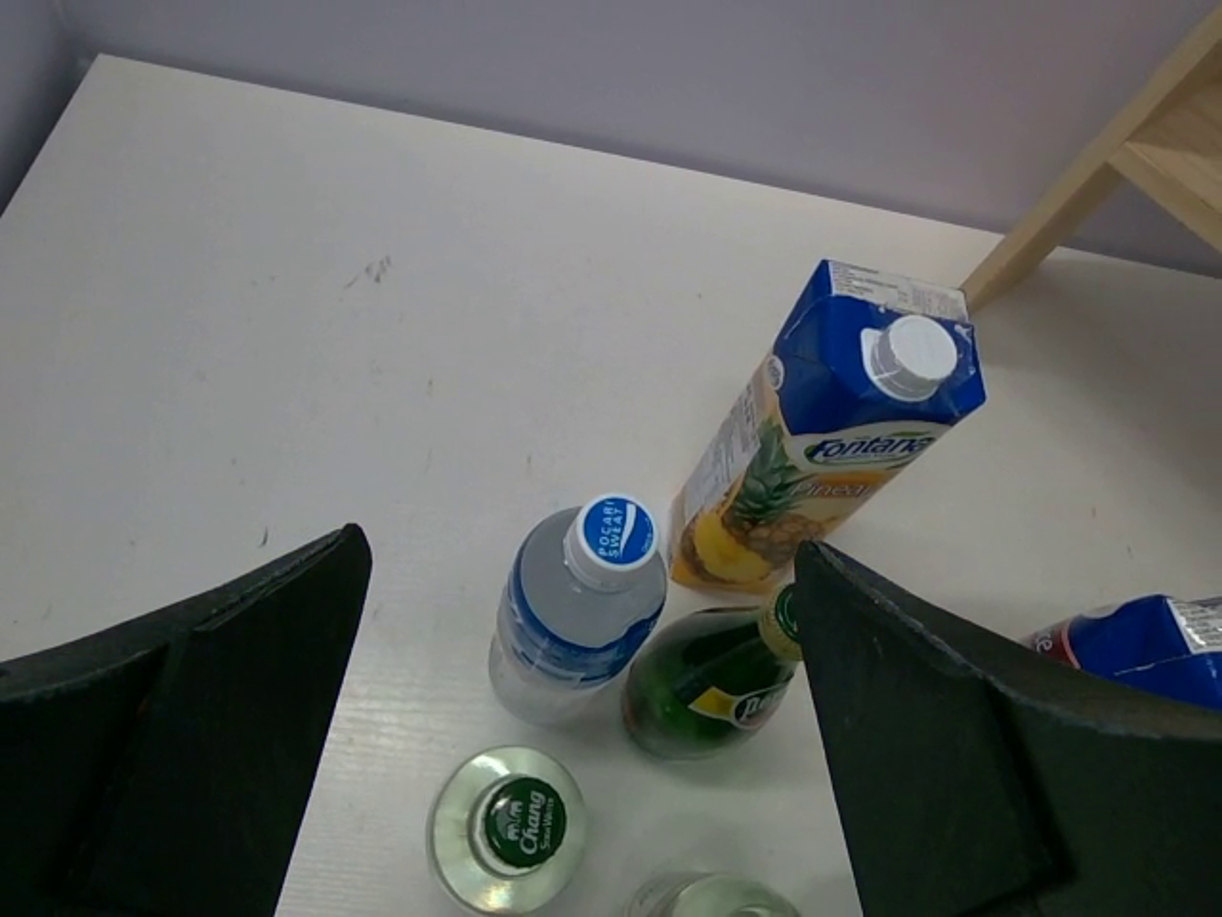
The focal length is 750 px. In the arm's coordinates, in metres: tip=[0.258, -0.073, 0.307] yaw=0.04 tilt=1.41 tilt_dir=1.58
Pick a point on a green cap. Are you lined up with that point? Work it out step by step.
Green cap: at (524, 816)
Where the gripper would land, going straight down: (471, 766)
Error right in the image ~ 0.010 m
Error up in the image ~ -0.037 m
Image right, in the arm's axes = (cos(yaw), sin(yaw)) = (cos(0.04), sin(0.04)) = (0.999, 0.040)
Image up, in the arm's axes = (-sin(yaw), cos(yaw)) = (-0.040, 0.999)
Move = error right * image right + error up * image up = 0.010 * (0.999, 0.040) + (-0.037) * (-0.040, 0.999) = (0.011, -0.037) m
Goal = tip + move = (0.258, -0.073) + (0.011, -0.037) = (0.269, -0.110) m
Distance to move = sqrt(0.011**2 + (-0.037)**2) = 0.039 m
Lined up (within 0.02 m)? 0.039 >= 0.02, so no
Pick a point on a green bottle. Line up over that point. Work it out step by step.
Green bottle: at (711, 679)
Where the gripper would land, going straight down: (471, 766)
Error right in the image ~ 0.092 m
Error up in the image ~ 0.023 m
Image right, in the arm's axes = (cos(yaw), sin(yaw)) = (cos(0.04), sin(0.04)) = (0.999, 0.040)
Image up, in the arm's axes = (-sin(yaw), cos(yaw)) = (-0.040, 0.999)
Move = error right * image right + error up * image up = 0.092 * (0.999, 0.040) + 0.023 * (-0.040, 0.999) = (0.091, 0.027) m
Goal = tip + move = (0.258, -0.073) + (0.091, 0.027) = (0.349, -0.046) m
Distance to move = sqrt(0.091**2 + 0.027**2) = 0.095 m
Lined up before moving (within 0.02 m)? 0.095 >= 0.02, so no
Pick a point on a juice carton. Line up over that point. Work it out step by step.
Juice carton: at (867, 373)
Where the gripper would land, going straight down: (471, 766)
Error right in the image ~ 0.123 m
Error up in the image ~ 0.117 m
Image right, in the arm's axes = (cos(yaw), sin(yaw)) = (cos(0.04), sin(0.04)) = (0.999, 0.040)
Image up, in the arm's axes = (-sin(yaw), cos(yaw)) = (-0.040, 0.999)
Move = error right * image right + error up * image up = 0.123 * (0.999, 0.040) + 0.117 * (-0.040, 0.999) = (0.118, 0.122) m
Goal = tip + move = (0.258, -0.073) + (0.118, 0.122) = (0.376, 0.049) m
Distance to move = sqrt(0.118**2 + 0.122**2) = 0.170 m
Lined up before moving (within 0.02 m)? 0.170 >= 0.02, so no
